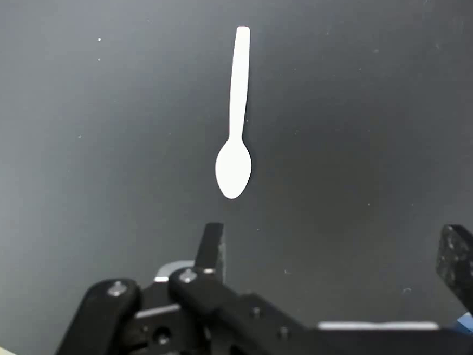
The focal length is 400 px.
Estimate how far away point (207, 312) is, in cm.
9.6
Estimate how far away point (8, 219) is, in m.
0.382
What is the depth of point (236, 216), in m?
0.391
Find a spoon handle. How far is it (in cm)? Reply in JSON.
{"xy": [241, 49], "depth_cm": 32.6}
